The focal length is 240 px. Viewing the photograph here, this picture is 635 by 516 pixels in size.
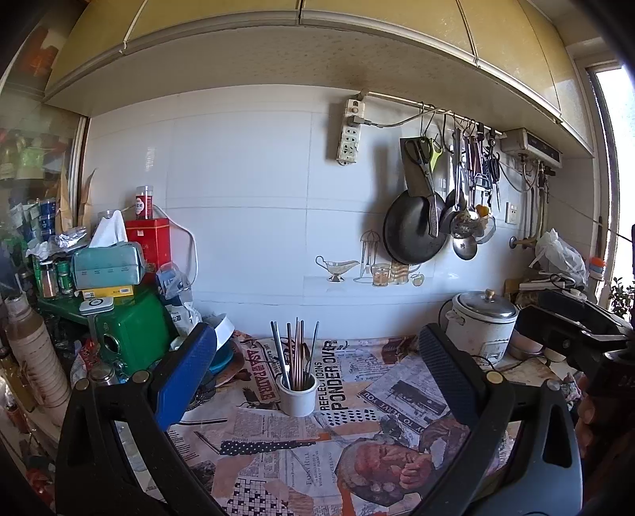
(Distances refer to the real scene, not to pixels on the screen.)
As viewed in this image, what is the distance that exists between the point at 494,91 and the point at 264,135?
26.48 inches

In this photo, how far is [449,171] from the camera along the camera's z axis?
0.705m

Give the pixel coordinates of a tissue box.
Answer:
(106, 266)

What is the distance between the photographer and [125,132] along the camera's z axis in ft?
1.830

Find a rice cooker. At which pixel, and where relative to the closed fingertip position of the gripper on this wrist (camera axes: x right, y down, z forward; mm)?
(480, 322), offset (486, 164, 462)

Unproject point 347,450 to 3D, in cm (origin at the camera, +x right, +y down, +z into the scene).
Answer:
(6.3, 41.5, 39.6)

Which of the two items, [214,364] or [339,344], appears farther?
[339,344]

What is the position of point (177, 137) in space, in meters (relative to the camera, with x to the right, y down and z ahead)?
(-0.432, -0.364, 0.596)

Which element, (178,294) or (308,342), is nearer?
(178,294)

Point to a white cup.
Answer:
(299, 397)

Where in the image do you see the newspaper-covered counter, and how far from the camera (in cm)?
(356, 457), 37.7 cm

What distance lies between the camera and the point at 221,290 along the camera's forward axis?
713mm

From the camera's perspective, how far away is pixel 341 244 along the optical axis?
0.724 metres

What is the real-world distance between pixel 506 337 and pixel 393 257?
1.555 ft

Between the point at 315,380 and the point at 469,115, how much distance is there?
93.9 centimetres

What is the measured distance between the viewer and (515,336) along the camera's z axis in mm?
639

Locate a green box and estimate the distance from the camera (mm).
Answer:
(131, 336), 410 mm

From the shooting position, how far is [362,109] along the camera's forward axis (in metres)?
0.601

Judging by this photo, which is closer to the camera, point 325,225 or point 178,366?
point 178,366

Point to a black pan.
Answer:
(412, 231)

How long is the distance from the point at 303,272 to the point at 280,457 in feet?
1.683

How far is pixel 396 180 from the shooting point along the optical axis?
0.697 metres

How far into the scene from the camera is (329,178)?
677 mm
